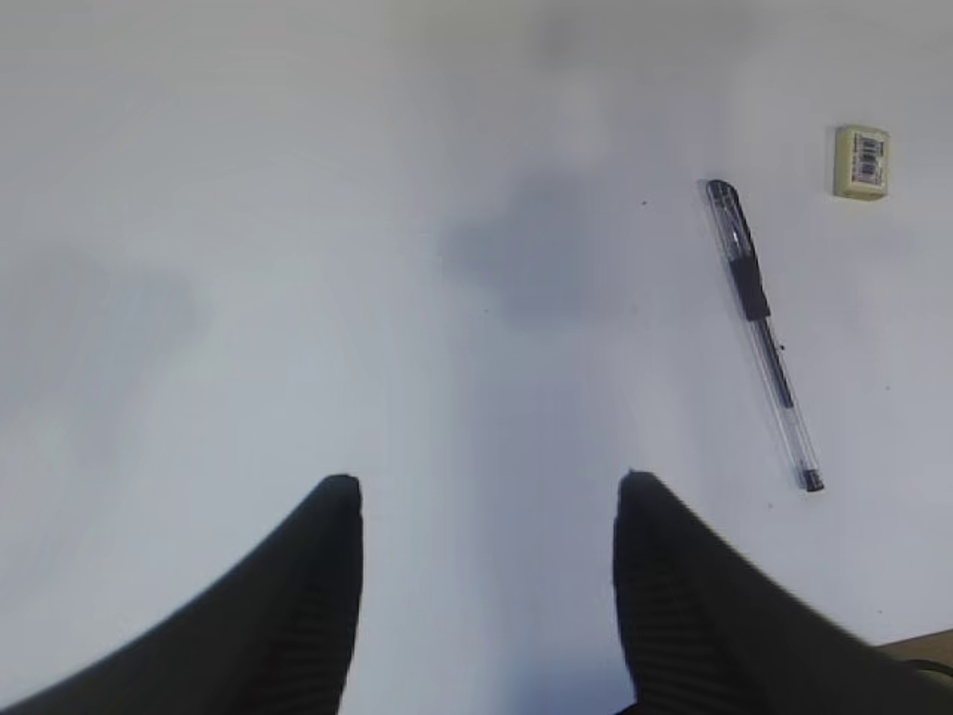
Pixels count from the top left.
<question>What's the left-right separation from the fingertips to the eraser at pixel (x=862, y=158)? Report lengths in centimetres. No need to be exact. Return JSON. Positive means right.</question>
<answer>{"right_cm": 18}</answer>
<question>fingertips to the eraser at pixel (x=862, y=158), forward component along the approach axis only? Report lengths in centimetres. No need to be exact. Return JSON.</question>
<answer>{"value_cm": 26}</answer>
